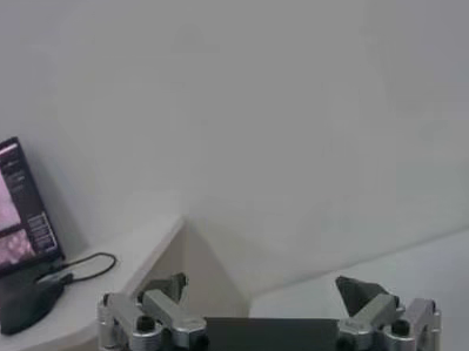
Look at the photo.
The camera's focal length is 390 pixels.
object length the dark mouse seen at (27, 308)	9.8 cm
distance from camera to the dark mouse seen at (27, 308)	49.0 cm
